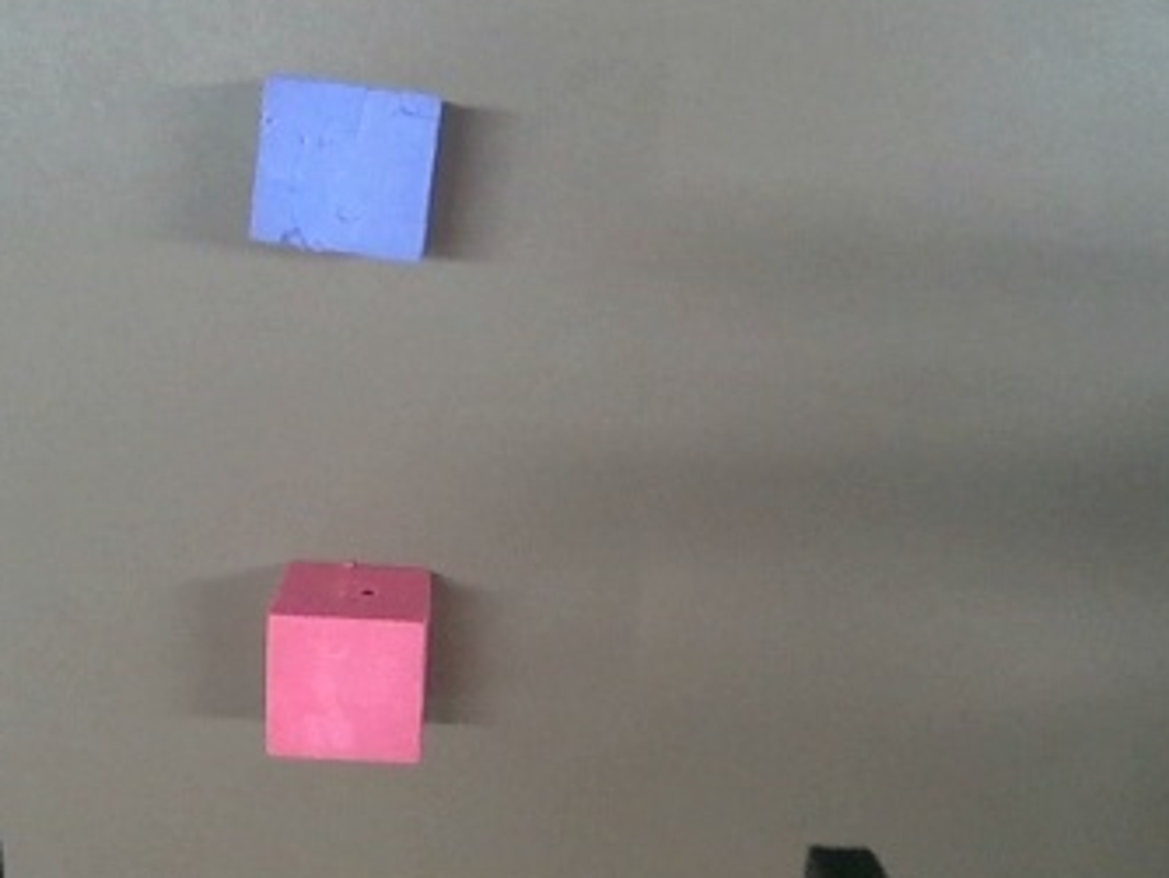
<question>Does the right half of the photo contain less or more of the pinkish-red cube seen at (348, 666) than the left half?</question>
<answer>Less</answer>
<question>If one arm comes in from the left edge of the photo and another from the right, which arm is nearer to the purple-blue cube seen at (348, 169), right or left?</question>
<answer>Left</answer>
